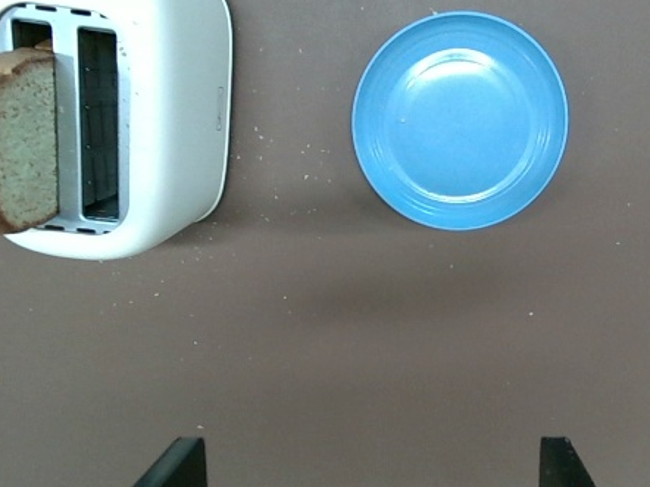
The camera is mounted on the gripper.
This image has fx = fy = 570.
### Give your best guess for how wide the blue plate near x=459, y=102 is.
0.198 meters

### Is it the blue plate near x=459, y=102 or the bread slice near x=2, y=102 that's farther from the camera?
the blue plate

